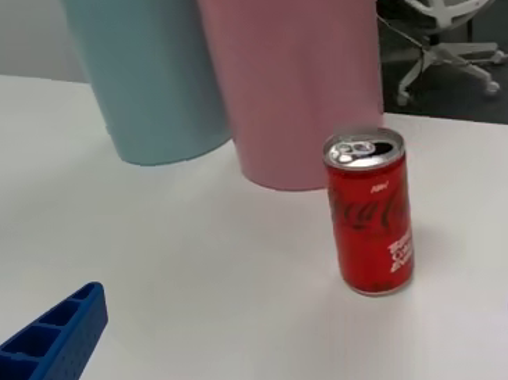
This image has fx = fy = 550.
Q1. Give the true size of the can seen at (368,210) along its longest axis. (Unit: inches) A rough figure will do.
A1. about 4 inches

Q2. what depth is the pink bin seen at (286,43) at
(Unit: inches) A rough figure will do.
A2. about 17 inches

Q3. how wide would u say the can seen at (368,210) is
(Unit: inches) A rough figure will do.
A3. about 2 inches

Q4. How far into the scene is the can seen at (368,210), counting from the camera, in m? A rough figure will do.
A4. about 0.33 meters

